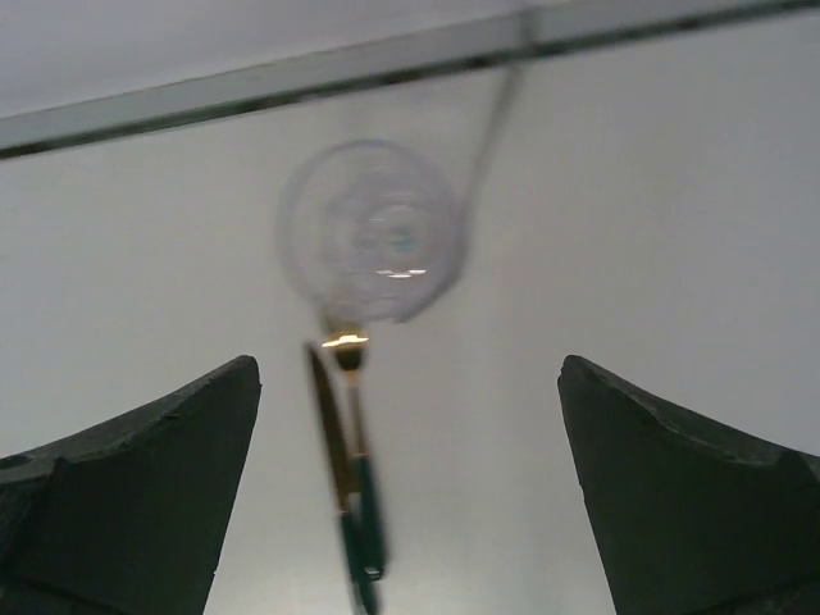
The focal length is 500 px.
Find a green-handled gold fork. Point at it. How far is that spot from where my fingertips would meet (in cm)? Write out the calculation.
Where the fingertips would meet: pixel (407, 364), depth ≈ 14.9 cm
Green-handled gold fork: pixel (349, 340), depth ≈ 33.4 cm
Ahead = object depth - fingertip depth = 33.4 - 14.9 = 18.5 cm
Right of the fingertips ≈ -4.1 cm
Down from the fingertips ≈ 0.5 cm
Total distance = √(ahead² + right² + down²) = √(18.5² + (-4.1)² + 0.5²) = 19.0 cm
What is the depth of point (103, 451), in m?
0.079
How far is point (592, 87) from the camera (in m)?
0.302
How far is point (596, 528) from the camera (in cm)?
12.1
